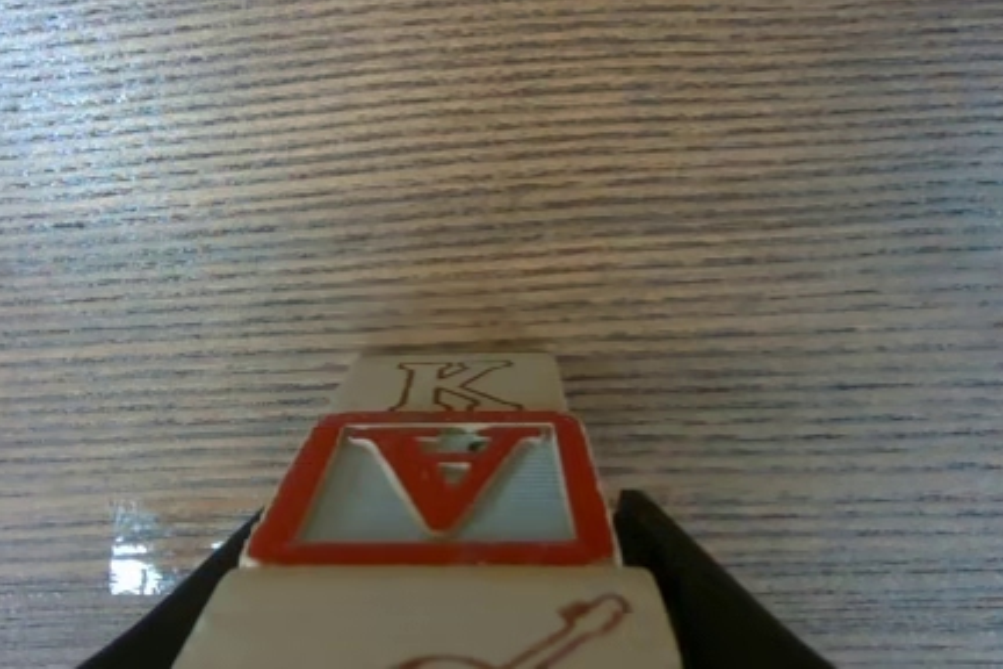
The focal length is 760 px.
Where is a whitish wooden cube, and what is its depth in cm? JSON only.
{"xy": [296, 619], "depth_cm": 5.2}
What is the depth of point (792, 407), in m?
0.115
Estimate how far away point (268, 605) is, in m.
0.054
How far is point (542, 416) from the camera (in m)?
0.080
